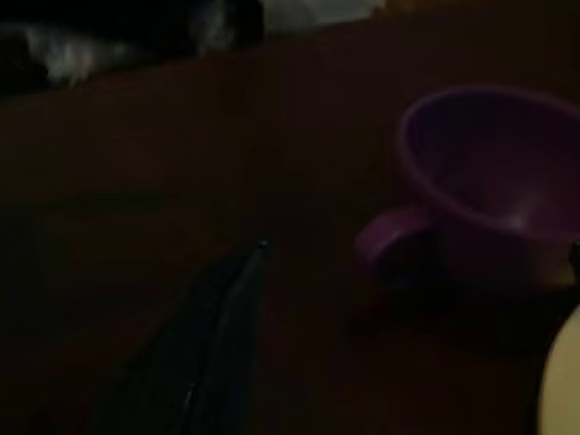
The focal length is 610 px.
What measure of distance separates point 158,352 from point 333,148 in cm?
25.6

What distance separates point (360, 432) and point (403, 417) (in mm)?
16

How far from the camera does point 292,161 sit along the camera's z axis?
1.027 ft

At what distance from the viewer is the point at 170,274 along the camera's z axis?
248 mm

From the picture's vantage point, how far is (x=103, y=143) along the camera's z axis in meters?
0.309

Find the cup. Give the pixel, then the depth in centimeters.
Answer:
(525, 167), 26.7 centimeters

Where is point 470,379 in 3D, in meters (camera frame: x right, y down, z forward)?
(0.065, 0.058, 0.215)

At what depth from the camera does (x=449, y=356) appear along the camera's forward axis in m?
0.221

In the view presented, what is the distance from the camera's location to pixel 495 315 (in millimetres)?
232

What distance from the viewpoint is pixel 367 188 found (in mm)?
299

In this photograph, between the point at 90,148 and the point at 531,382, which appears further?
the point at 90,148

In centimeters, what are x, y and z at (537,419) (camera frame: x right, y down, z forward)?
(8.6, 7.1, 20.5)

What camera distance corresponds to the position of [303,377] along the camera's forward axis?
0.217 meters

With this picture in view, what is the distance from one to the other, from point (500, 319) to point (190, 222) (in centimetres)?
13.7

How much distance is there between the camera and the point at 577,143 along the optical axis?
0.250 meters

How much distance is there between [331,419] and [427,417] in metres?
0.033
